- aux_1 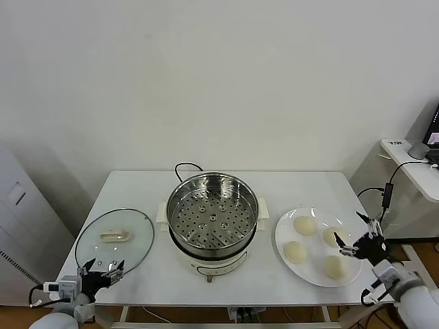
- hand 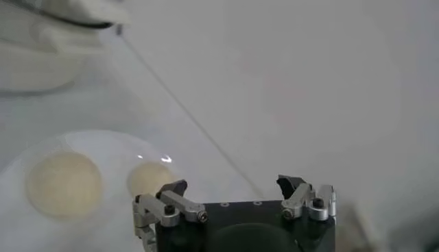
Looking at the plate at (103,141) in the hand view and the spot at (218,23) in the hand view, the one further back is the spot at (218,23) in the hand view.
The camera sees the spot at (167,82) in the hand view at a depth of 68.7 cm.
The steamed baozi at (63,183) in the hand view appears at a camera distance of 28.7 cm.
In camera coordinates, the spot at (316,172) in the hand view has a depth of 62.4 cm.
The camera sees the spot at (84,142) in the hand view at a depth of 34.5 cm.
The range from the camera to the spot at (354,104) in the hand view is 54.5 cm.
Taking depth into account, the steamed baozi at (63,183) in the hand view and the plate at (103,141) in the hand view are 10.2 cm apart.
